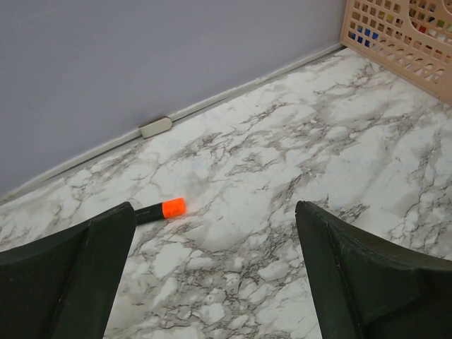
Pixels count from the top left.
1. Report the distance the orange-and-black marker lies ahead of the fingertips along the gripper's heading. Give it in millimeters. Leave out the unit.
147
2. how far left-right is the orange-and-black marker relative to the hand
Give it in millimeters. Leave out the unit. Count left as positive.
80
